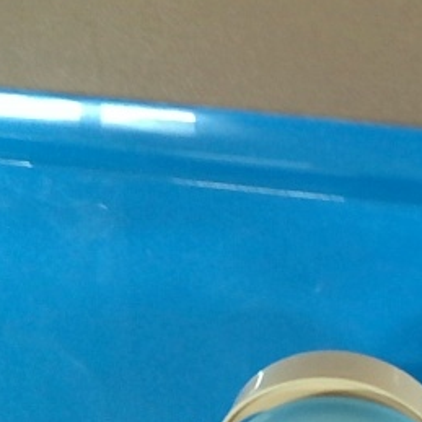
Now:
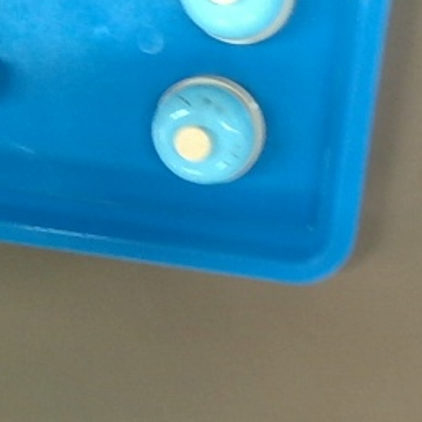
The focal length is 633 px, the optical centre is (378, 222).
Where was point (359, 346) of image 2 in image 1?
out of view
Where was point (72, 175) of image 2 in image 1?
out of view
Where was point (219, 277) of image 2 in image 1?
out of view
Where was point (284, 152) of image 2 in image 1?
out of view
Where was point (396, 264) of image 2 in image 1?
out of view
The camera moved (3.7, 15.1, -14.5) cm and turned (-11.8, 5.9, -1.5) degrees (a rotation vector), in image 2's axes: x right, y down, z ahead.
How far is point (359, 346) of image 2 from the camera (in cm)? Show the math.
Match in image 1: out of view, so can't triangulate
Estimated depth ≈ 44.3 cm
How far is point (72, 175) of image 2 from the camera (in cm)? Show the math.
Match in image 1: out of view, so can't triangulate
Estimated depth ≈ 40.5 cm
